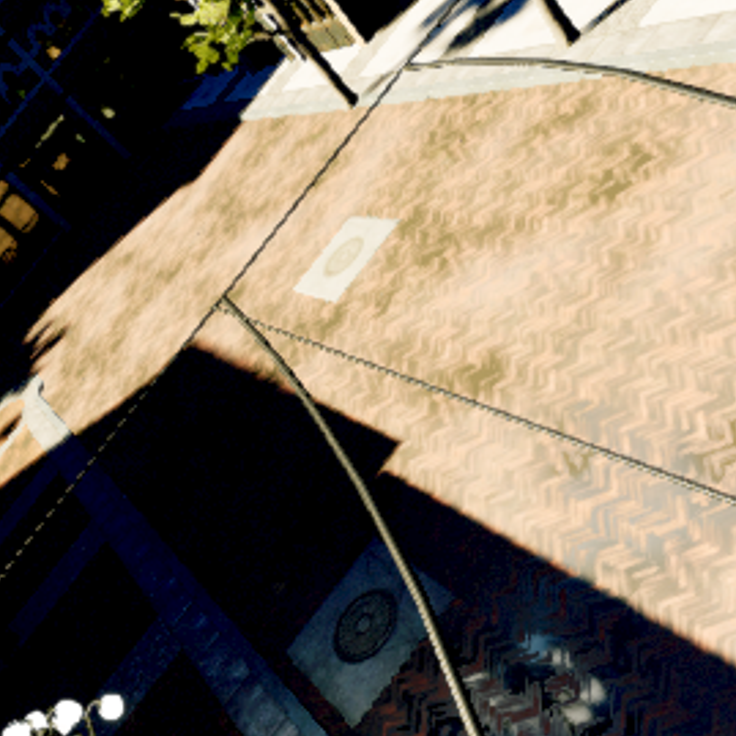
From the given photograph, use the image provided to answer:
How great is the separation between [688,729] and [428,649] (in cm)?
340

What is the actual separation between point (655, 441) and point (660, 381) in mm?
901

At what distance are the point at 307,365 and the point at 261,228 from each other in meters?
7.42

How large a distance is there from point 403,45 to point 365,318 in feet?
34.0

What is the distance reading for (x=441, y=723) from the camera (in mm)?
9288

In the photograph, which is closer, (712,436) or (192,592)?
(712,436)

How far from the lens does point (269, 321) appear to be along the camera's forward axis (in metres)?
19.3

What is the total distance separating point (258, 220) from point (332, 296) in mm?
6588

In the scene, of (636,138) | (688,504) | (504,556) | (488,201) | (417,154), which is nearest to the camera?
(688,504)

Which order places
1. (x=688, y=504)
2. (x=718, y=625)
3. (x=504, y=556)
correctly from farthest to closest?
(x=504, y=556), (x=688, y=504), (x=718, y=625)

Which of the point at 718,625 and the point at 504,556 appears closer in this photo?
the point at 718,625

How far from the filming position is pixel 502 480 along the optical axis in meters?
11.3

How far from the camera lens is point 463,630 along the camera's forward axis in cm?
1000

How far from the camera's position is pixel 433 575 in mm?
10948

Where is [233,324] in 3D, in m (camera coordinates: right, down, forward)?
(-3.10, -0.81, 20.57)

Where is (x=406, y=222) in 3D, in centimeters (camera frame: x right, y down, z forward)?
(72, -261, 1793)

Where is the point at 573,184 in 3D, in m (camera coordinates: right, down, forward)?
(3.23, -2.72, 14.83)

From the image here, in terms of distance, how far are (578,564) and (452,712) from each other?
217cm

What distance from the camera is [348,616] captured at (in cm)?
1143

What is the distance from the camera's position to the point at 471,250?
15593 millimetres

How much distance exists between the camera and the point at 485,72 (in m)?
19.6

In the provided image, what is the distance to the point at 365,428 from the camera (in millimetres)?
14200

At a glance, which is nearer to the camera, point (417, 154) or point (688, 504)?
point (688, 504)
